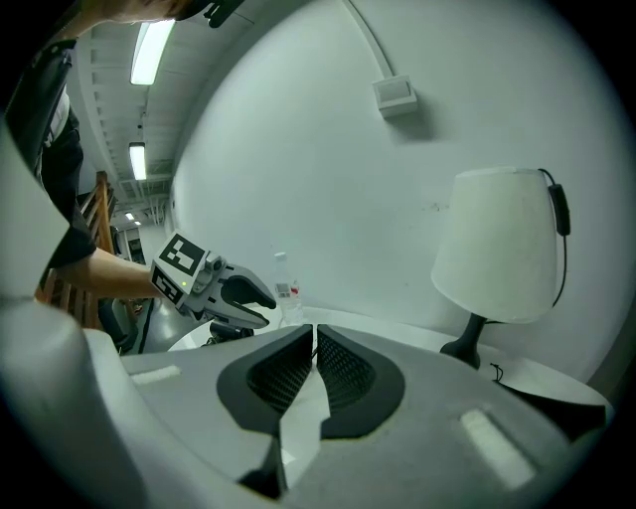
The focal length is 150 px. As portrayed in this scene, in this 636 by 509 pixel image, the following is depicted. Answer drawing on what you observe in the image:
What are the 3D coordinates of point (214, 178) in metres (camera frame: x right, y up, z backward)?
(-0.670, 0.489, -0.812)

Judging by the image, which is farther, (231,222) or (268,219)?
(231,222)

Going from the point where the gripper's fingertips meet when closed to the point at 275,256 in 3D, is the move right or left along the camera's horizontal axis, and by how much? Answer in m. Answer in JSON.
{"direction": "left", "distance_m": 0.100}

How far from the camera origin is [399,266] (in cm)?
33.7

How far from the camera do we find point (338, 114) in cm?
31.4

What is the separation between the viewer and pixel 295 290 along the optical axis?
15.77 inches

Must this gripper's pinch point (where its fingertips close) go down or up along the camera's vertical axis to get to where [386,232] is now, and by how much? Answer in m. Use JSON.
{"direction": "up", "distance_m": 0.104}

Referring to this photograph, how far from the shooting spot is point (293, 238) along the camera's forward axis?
513mm

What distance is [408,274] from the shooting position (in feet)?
1.076

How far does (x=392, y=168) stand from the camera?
292 mm

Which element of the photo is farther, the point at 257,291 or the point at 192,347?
the point at 192,347

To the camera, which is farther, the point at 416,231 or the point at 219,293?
the point at 416,231

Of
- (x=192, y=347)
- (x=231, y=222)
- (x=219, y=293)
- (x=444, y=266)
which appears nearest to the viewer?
(x=444, y=266)

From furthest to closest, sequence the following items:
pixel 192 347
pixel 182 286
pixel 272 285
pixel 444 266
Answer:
pixel 272 285, pixel 192 347, pixel 444 266, pixel 182 286

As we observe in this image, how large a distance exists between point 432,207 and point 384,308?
11.22 inches

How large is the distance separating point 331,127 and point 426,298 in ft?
1.657

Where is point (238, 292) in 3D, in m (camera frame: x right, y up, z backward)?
(-0.155, -0.078, -0.271)

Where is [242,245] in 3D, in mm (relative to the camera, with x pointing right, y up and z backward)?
(-387, 43, -741)

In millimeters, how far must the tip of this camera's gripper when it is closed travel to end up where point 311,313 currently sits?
397

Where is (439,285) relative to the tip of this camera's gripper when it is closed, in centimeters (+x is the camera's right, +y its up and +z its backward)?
(18.2, 0.7, -7.1)

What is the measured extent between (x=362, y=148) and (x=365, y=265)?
0.978 feet

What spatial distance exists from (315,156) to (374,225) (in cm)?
25.6

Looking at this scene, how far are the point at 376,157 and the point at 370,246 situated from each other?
0.707 feet

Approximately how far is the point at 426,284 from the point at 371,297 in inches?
5.98

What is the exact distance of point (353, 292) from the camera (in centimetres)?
43.1

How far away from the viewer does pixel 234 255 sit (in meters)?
0.843

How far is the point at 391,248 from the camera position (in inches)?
13.41
